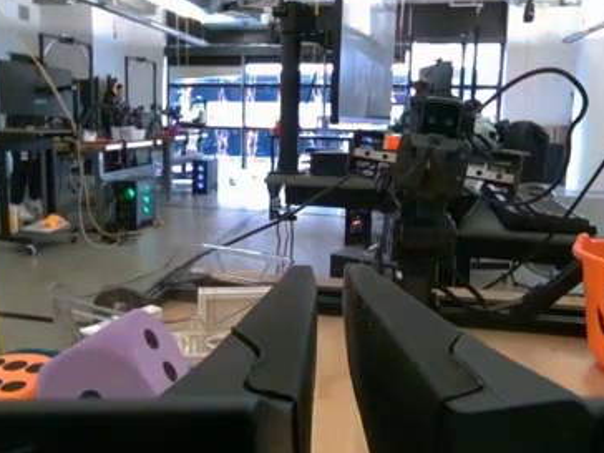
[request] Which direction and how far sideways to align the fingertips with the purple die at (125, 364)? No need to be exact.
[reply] Best guess: 0.11 metres to the left.
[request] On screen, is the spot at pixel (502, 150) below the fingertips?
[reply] No.
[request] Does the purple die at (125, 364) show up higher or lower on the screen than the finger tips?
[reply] The purple die at (125, 364) is lower in the 2D image.
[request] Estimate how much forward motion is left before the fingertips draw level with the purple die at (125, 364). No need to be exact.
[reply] About 0.20 metres along the axis.
